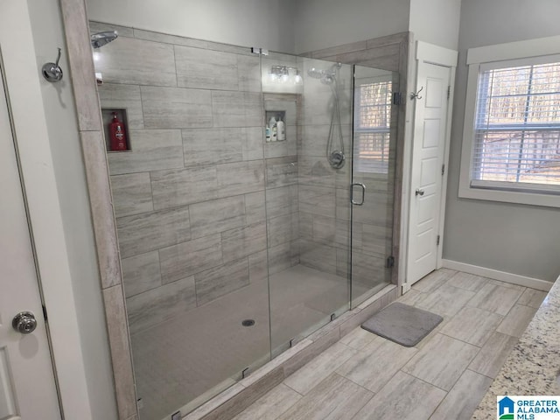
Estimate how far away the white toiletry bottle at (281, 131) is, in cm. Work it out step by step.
Opposite edges: (280, 119), (281, 141)
True size ≈ 20.8 cm
Apparent size = √((281 − 280)² + (141 − 119)²) = 22 px
Focal length ≈ 360 px
Depth = focal length × true size / apparent size = 360 × 20.8 / 22 = 340.4 cm
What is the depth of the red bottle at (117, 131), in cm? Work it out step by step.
Opposite edges: (115, 112), (117, 151)
True size ≈ 26.7 cm
Apparent size = √((117 − 115)² + (151 − 112)²) = 39 px
Depth = focal length × true size / apparent size = 360 × 26.7 / 39 = 246.5 cm
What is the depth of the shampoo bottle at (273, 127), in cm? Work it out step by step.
Opposite edges: (274, 116), (272, 141)
True size ≈ 24.3 cm
Apparent size = √((274 − 272)² + (141 − 116)²) = 25 px
Depth = focal length × true size / apparent size = 360 × 24.3 / 25 = 349.9 cm
